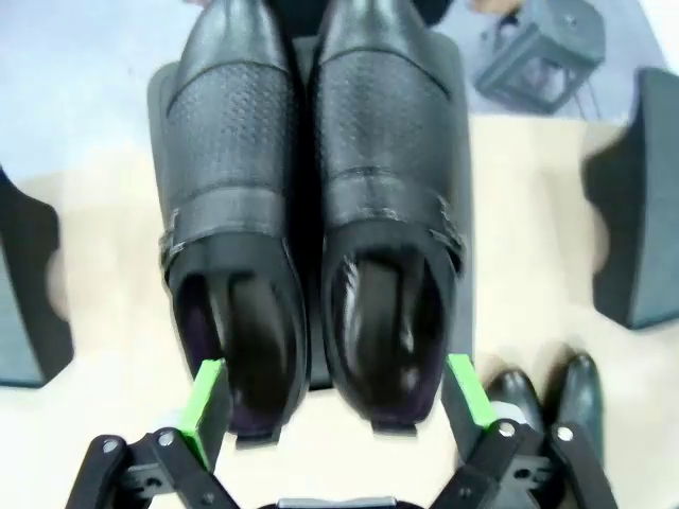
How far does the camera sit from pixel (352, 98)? About 17.6 centimetres
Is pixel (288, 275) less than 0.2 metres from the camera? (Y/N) Y
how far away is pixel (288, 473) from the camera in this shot About 33.6 centimetres
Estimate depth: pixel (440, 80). About 19.4 centimetres
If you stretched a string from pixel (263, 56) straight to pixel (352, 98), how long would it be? About 5.2 centimetres
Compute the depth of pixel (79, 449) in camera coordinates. About 32.7 centimetres
